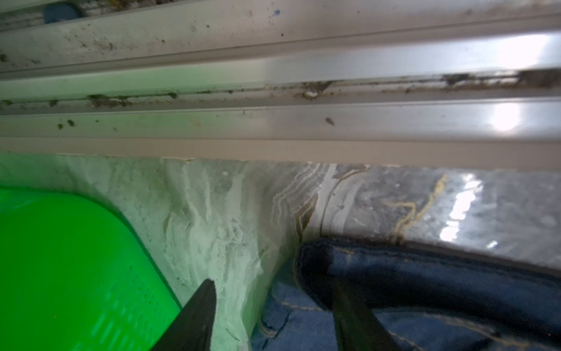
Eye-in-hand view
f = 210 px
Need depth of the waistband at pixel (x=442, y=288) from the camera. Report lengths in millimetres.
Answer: The range from the camera to the waistband at pixel (x=442, y=288) is 95mm.
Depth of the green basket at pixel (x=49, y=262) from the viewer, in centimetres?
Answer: From the viewpoint of this photo, the green basket at pixel (x=49, y=262) is 8.5cm away.
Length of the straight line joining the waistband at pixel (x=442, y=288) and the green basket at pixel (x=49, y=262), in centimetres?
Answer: The estimated distance from the green basket at pixel (x=49, y=262) to the waistband at pixel (x=442, y=288) is 16.7cm.
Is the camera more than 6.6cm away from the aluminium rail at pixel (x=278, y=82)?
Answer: yes
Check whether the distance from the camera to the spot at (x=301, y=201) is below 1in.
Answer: no
